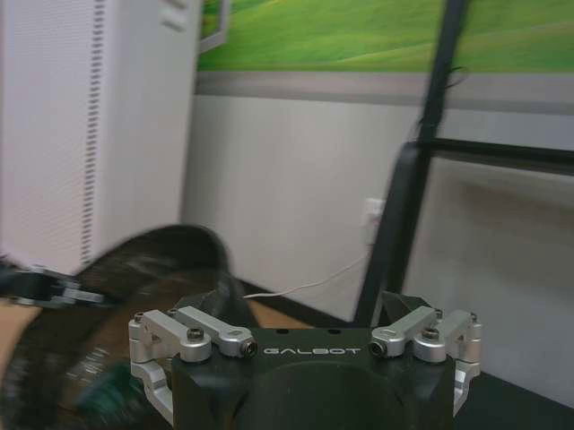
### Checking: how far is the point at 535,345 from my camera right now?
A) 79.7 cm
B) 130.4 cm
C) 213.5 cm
A

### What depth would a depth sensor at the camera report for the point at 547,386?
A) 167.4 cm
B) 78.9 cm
B

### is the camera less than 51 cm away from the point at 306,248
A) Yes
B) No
B

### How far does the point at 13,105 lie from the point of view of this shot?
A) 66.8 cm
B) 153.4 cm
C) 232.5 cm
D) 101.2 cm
D

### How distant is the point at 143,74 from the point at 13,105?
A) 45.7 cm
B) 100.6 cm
A

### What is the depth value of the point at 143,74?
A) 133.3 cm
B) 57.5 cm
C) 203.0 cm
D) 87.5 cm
D

